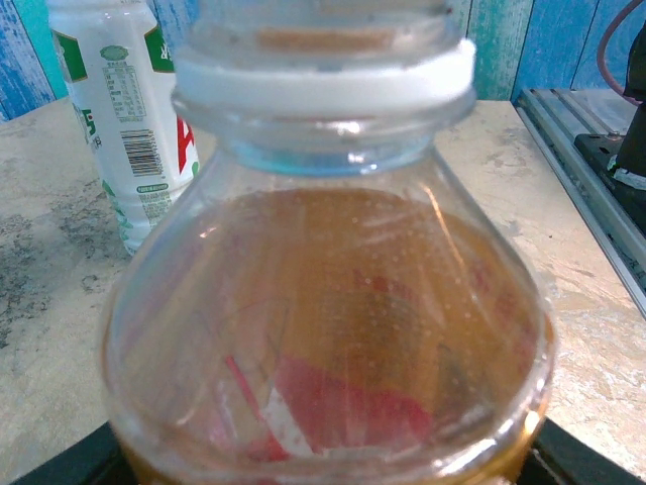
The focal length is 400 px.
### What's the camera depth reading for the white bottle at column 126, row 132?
Around 22.3cm

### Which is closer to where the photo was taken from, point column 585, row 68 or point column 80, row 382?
Point column 80, row 382

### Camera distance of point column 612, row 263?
Around 27.3cm

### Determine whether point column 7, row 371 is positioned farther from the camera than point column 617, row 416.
Yes

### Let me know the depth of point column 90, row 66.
Around 20.1cm

